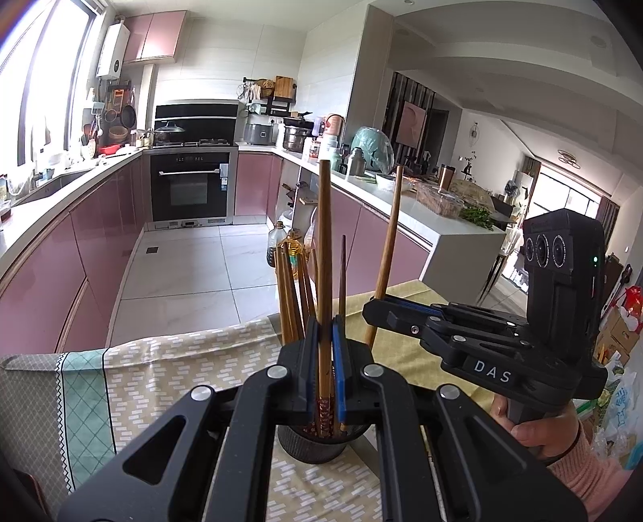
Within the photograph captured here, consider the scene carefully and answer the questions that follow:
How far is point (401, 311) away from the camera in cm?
15.2

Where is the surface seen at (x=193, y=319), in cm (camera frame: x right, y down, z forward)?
(-74.1, 34.1, 124.7)

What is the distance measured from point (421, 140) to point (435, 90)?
99.2cm

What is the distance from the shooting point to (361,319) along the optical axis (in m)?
0.433

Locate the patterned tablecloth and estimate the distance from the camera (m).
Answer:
(161, 370), 0.250 m

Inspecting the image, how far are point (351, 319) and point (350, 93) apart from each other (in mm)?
1709

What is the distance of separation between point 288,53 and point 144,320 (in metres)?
2.923

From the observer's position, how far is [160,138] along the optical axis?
67.66 inches

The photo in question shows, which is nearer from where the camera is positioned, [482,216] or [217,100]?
[482,216]

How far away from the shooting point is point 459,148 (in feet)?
12.516

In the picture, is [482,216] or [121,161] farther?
[121,161]

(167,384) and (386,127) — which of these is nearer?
(167,384)

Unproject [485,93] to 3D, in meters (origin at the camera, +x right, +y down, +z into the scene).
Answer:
(2.479, -2.543, 2.507)

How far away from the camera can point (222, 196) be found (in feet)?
7.104

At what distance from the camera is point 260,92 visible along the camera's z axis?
7.042ft

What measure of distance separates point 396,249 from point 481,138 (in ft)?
15.657

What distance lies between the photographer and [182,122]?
189.0 cm

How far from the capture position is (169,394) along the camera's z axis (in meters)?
0.232

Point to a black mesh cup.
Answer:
(306, 448)
